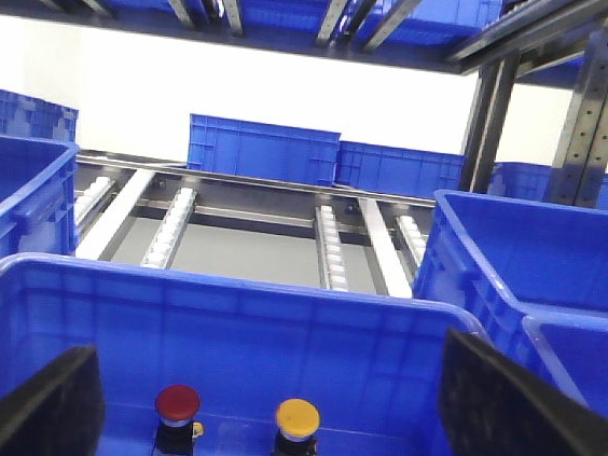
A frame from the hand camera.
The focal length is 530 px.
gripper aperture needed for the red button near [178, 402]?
Around 38 millimeters, I'd say.
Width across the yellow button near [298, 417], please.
38 millimeters or so.
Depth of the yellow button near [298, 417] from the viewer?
Roughly 460 millimeters.
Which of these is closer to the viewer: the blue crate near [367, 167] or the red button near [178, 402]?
Pretty sure it's the red button.
